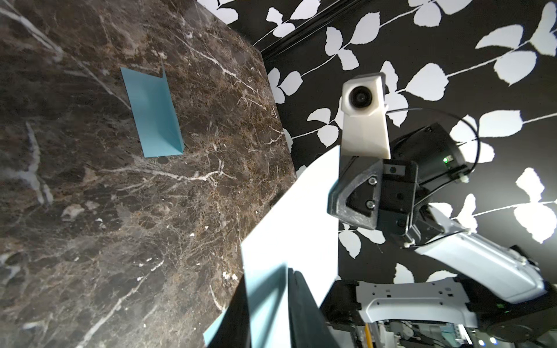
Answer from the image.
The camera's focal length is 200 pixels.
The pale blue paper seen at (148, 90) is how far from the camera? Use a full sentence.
The camera is separated from the pale blue paper seen at (148, 90) by 28.5 cm.
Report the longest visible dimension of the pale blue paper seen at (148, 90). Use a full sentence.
The longest measurement of the pale blue paper seen at (148, 90) is around 11.8 cm.
